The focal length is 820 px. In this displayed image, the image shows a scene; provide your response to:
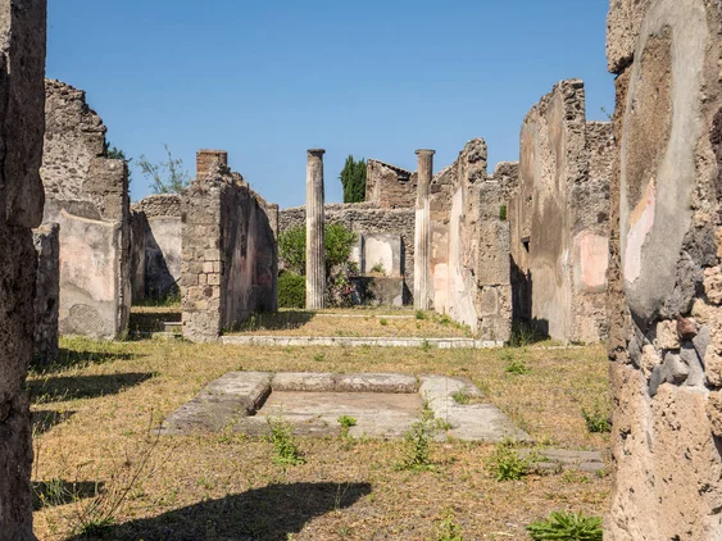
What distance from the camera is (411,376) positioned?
8513mm

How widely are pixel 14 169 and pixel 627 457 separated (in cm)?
243

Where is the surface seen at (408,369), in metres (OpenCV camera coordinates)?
(0.55, 1.15, 9.53)

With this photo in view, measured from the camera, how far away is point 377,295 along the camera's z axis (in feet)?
88.4

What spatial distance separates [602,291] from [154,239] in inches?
567

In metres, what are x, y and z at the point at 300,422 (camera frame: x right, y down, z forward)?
(-0.46, 1.16, 6.27)

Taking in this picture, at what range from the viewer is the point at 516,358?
1061 cm

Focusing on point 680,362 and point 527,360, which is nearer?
point 680,362

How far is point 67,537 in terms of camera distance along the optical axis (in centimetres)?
359

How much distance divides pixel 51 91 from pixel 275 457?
1263 centimetres

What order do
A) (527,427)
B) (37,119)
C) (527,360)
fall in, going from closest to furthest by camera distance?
(37,119) < (527,427) < (527,360)

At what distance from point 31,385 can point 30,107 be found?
533 centimetres

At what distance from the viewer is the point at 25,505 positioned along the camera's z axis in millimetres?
2834

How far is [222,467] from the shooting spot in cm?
493

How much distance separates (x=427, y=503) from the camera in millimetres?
4335

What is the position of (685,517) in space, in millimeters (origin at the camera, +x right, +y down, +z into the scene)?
(996, 758, 2528)

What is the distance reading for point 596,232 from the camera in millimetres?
11772

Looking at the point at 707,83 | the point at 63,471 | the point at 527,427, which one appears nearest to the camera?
the point at 707,83

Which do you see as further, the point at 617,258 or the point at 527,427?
the point at 527,427

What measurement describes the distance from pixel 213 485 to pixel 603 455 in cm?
244

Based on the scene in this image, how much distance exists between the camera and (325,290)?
24117mm

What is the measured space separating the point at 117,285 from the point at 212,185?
6.86 feet

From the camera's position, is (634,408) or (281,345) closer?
(634,408)
